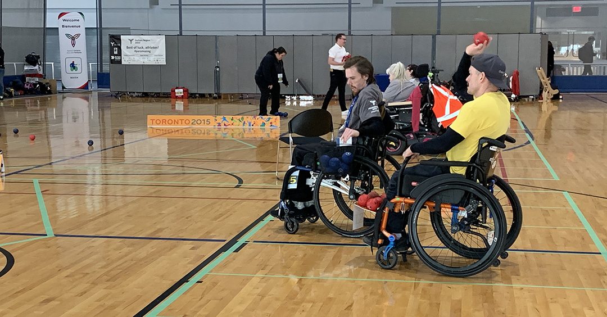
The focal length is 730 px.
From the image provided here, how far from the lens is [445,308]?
3.59 meters

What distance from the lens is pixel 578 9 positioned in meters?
22.5

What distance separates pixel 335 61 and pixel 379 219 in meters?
9.68

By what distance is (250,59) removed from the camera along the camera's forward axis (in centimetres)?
2148

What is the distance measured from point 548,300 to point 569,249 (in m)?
1.08

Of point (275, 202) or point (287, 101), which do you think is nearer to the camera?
point (275, 202)

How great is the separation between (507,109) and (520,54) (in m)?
16.6

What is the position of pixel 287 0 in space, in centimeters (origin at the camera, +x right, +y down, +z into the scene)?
(-55, -539, 2470)

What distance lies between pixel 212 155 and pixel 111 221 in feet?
11.8

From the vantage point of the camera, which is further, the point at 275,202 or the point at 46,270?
the point at 275,202

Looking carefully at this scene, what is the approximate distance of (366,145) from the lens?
5.06m

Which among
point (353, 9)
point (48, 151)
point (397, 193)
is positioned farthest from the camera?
point (353, 9)

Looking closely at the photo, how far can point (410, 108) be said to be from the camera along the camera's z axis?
923 centimetres

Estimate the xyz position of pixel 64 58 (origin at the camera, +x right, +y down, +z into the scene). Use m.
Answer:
(-7.75, -3.23, 23.52)

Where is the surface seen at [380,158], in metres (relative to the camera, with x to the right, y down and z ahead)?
(0.55, 0.00, 5.21)

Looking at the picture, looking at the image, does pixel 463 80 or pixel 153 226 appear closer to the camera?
pixel 153 226

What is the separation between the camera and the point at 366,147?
198 inches

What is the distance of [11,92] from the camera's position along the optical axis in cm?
2075

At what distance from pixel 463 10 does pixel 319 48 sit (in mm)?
5338

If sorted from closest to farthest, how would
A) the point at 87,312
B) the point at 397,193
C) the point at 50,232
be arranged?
the point at 87,312
the point at 397,193
the point at 50,232

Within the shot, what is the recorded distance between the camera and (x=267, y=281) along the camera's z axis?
4027 mm

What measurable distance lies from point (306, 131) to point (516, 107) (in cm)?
1277

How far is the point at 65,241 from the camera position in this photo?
4.89 metres
